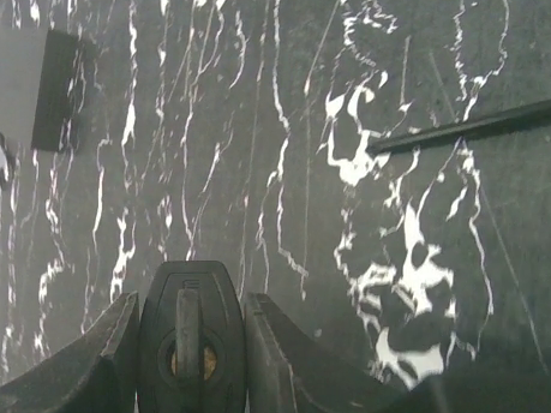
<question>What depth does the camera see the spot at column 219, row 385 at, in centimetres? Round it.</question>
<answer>12</answer>
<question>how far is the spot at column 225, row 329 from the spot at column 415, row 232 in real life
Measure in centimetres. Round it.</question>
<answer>10</answer>
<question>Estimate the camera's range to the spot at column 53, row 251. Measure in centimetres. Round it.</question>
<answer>43</answer>
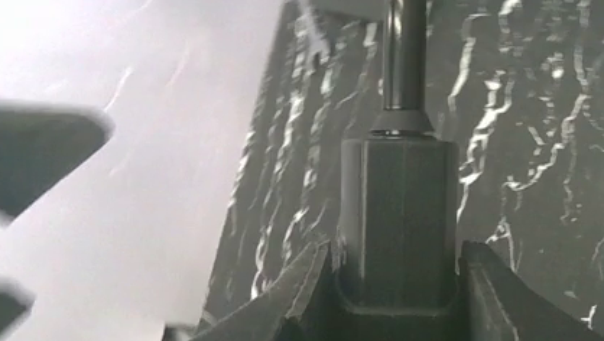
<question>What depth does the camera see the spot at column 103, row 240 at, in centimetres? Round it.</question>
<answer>77</answer>
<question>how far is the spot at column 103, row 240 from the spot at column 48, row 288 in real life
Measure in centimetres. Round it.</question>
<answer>7</answer>
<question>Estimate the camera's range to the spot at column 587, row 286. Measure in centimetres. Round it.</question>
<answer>34</answer>
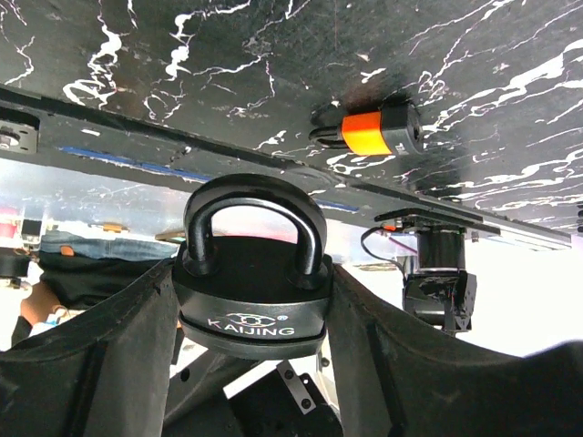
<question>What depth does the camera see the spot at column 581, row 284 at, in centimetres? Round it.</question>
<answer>68</answer>
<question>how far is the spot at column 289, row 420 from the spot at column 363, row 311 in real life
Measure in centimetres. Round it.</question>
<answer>17</answer>
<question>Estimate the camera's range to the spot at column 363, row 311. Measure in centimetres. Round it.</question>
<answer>10</answer>
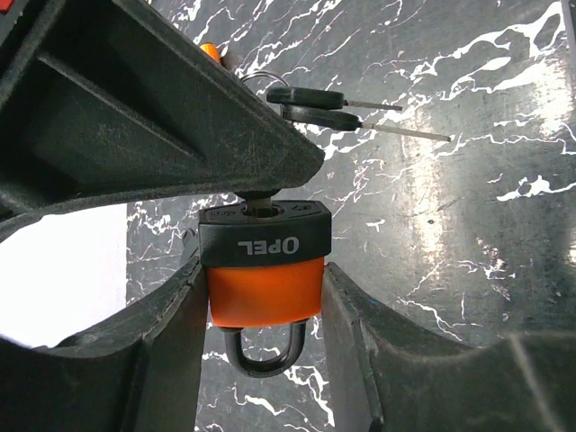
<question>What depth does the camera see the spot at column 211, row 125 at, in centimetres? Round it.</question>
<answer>11</answer>
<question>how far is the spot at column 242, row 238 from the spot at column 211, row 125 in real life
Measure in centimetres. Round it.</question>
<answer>4</answer>
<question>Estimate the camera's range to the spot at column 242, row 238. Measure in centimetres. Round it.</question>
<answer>12</answer>
